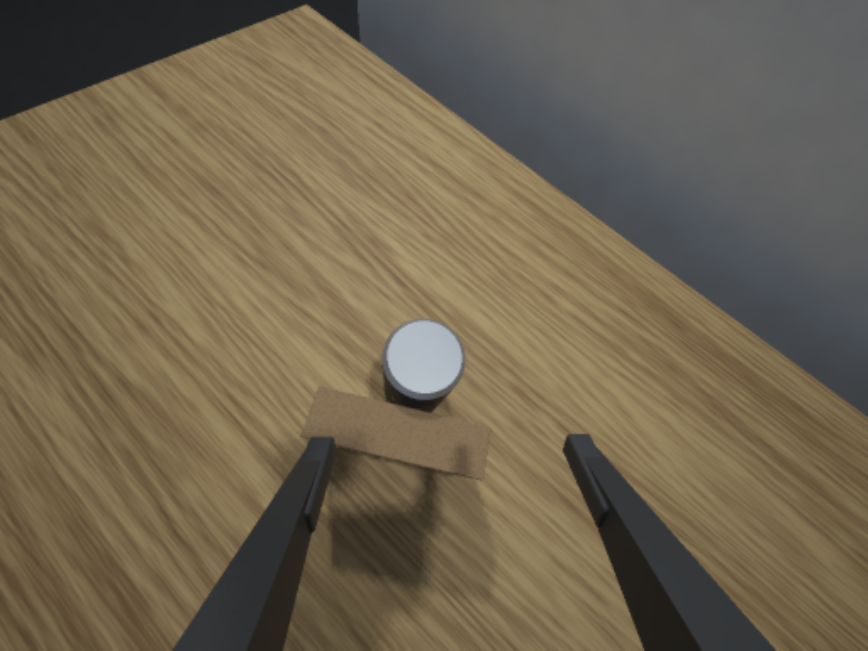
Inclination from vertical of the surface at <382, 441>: 90°
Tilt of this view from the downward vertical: 23°
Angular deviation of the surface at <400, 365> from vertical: 90°
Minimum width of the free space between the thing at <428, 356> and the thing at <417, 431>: 0.5 centimeters
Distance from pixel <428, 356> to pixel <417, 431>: 5.7 centimeters
